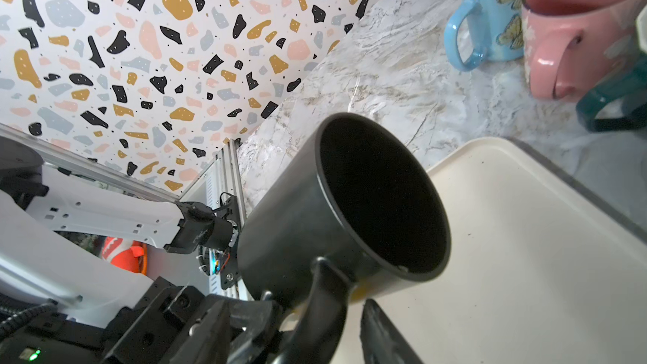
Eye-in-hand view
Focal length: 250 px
1. If the handle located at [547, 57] were slid sideways to the nearer side edge of the photo, which edge would it reach, right or left?
right
2. If the handle got shoved toward the black mug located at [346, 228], would it move to the right from the camera's view?
no
3. Suppose you skip the handle except when it is farther from the camera than the black mug. Do you skip the handle?
no
